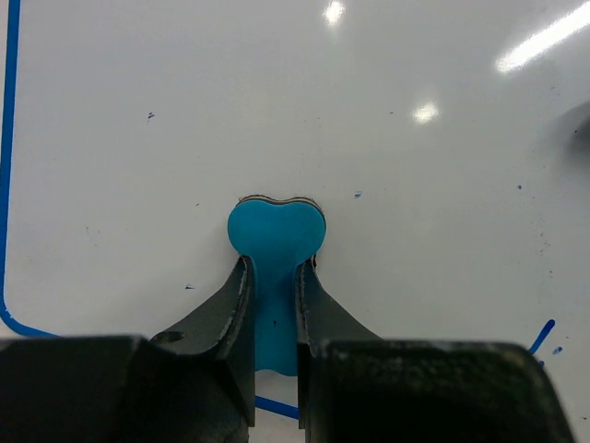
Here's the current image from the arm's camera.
How far off is the point at <119, 25> from whoever took this picture? Answer in a sentence. -> The camera is 14.2 centimetres from the point at <119, 25>.
Depth to the point at <303, 317>, please. Tell me briefly. -> About 8.8 centimetres.
i need the depth for the point at <294, 84>
Answer in a sentence. -> I'd estimate 13.9 centimetres.
So is the point at <585, 291> further from the camera than 8.4 centimetres, would you say? Write 1 for yes and 0 for no. -> 1
Given 10 centimetres, is the point at <41, 26> nearer the camera than that? Write 1 for yes and 0 for no. -> 0
At what distance from the camera does the point at <426, 316> appear? Tell me briefly. -> 15.3 centimetres.
